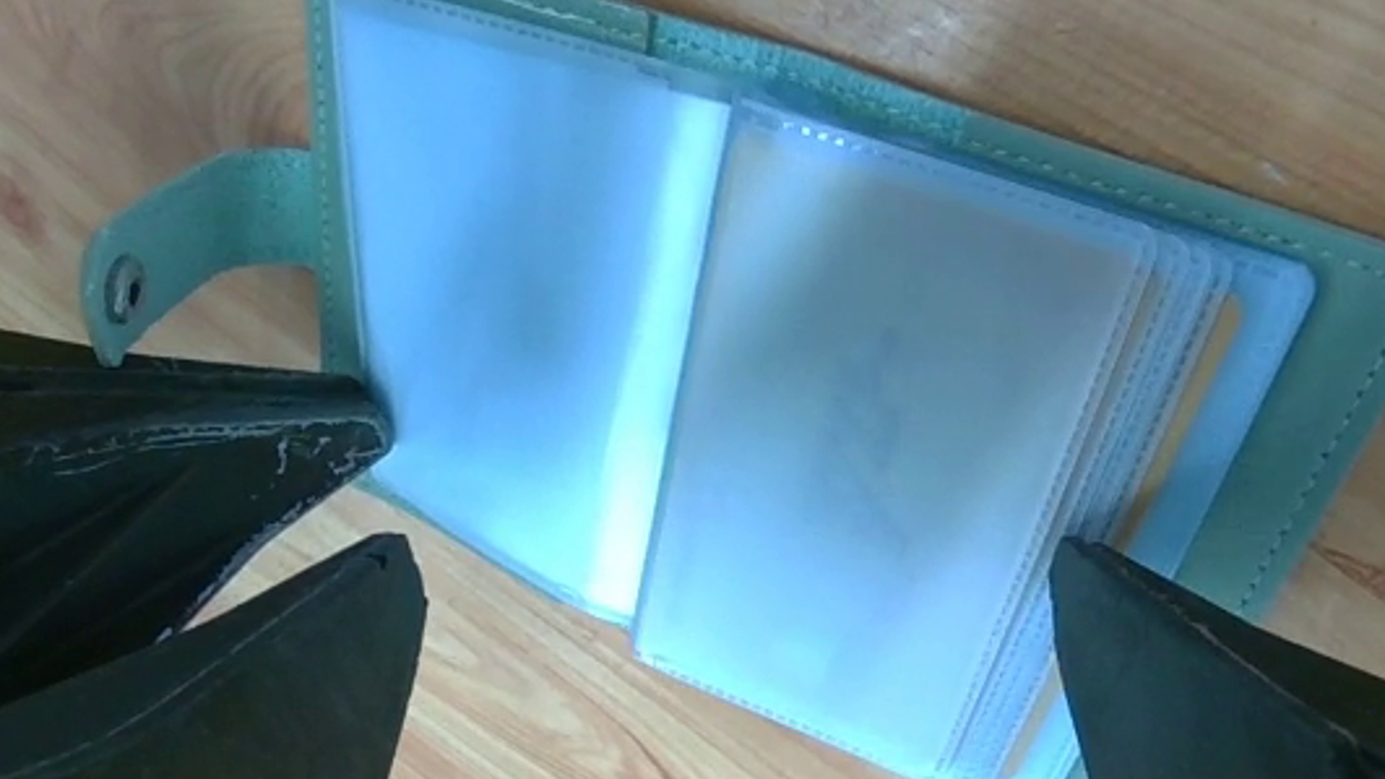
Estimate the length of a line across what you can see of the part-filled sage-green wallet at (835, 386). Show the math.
Physical size ≈ 17.1 cm
Opposite edges: (241, 152), (1290, 566)
Apparent size = √((1290 - 241)² + (566 - 152)²) = 1128 px
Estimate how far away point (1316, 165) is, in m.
0.128
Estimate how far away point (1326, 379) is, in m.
0.135
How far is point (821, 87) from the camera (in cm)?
14.6
